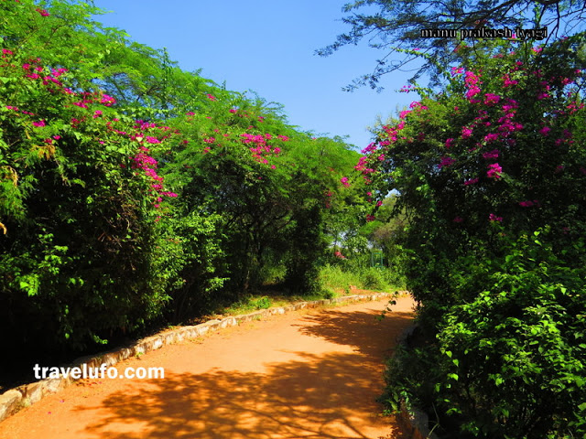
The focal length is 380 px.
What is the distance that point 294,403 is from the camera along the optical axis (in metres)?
4.70

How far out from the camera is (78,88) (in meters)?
5.56

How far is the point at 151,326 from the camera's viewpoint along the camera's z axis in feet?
25.4

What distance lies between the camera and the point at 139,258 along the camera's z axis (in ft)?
17.9

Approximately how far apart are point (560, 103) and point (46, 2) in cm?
1111

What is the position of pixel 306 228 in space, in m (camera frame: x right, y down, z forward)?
(0.47, 0.31, 13.52)

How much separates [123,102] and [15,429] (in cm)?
1041

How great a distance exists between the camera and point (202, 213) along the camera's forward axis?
351 inches

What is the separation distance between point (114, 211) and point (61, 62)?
7.37 feet

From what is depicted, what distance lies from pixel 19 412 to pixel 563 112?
8735mm

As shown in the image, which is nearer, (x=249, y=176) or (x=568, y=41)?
(x=568, y=41)

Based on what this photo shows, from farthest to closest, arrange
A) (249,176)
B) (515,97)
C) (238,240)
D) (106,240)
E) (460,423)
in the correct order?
(238,240) → (249,176) → (515,97) → (106,240) → (460,423)

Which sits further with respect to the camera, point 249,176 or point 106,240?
point 249,176

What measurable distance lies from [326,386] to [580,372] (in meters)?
3.59

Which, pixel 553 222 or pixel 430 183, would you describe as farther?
pixel 430 183

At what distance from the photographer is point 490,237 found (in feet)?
18.0

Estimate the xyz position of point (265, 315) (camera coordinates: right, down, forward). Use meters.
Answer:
(-0.75, 2.69, 10.61)

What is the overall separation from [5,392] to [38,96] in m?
3.21

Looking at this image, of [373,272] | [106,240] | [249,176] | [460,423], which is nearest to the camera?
[460,423]

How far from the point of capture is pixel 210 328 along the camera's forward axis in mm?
8383

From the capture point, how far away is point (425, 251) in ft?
17.7

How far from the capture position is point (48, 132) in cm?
403

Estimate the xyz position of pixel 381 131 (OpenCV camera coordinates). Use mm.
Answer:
(2100, -2100, 9070)
